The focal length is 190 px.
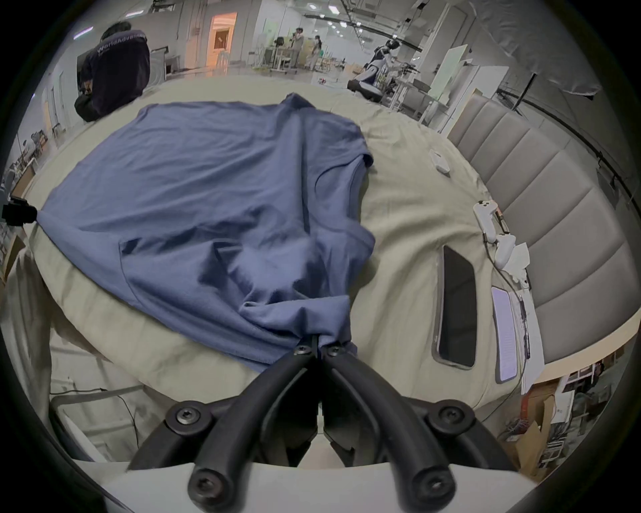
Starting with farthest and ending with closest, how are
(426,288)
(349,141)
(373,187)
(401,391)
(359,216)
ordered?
(349,141), (373,187), (359,216), (426,288), (401,391)

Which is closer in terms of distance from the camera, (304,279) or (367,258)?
(304,279)

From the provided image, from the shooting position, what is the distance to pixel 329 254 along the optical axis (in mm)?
177

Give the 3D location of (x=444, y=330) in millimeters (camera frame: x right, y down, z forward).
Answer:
(137, 81, 171)

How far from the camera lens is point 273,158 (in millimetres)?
252

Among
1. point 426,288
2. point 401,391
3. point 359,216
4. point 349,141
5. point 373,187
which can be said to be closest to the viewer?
point 401,391

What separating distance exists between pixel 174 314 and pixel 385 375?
0.600 feet

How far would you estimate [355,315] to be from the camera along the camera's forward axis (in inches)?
6.40

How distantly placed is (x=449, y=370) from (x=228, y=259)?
0.836ft

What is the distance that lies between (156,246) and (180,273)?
0.174 ft

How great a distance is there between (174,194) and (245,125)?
0.709ft

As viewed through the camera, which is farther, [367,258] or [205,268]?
[367,258]

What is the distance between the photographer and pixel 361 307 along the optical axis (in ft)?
0.549

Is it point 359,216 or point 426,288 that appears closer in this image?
point 426,288

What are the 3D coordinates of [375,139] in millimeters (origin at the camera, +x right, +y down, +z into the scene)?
(133, -283, 391)

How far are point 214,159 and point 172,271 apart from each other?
0.596 feet

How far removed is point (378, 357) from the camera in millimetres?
147

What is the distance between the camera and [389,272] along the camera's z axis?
0.196 m

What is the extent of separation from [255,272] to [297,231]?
60 millimetres

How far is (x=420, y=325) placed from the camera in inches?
6.82

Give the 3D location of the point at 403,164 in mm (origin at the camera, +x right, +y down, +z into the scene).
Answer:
(178, -198, 353)

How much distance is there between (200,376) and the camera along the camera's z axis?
104mm

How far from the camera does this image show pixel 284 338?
0.119 meters
